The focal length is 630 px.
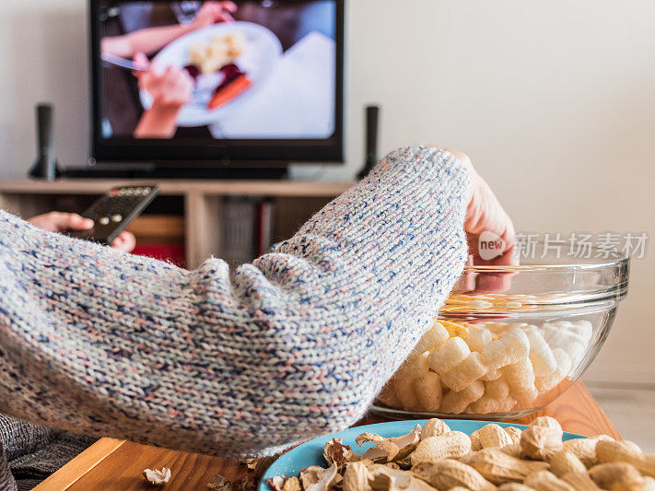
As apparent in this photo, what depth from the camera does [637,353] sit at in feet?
7.05

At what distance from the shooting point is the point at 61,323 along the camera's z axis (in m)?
0.33

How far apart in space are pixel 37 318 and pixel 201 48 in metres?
1.96

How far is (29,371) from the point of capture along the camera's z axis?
33 centimetres

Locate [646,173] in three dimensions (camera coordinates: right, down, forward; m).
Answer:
(1.06, -0.24, 2.11)

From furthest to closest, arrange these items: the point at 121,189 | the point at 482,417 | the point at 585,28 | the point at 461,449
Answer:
the point at 585,28 > the point at 121,189 > the point at 482,417 > the point at 461,449

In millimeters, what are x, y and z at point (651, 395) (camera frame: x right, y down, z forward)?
(1040, 482, 2031)

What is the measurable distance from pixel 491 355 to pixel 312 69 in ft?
5.73

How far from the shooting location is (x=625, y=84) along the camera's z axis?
211cm

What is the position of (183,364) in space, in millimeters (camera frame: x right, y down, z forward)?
(-76, 63, 328)

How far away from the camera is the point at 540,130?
2.16m

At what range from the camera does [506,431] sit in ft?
1.38

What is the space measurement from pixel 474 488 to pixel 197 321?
0.17m

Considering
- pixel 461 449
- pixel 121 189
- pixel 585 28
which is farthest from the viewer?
pixel 585 28

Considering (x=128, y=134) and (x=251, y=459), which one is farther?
(x=128, y=134)

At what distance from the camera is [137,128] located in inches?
86.5

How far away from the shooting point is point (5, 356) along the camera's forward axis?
33 centimetres

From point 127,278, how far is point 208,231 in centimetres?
178

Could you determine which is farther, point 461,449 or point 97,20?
point 97,20

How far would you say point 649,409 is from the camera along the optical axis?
1889mm

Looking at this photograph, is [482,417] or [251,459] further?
[482,417]

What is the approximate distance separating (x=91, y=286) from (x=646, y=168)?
2.15m

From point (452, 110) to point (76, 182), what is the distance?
51.4 inches
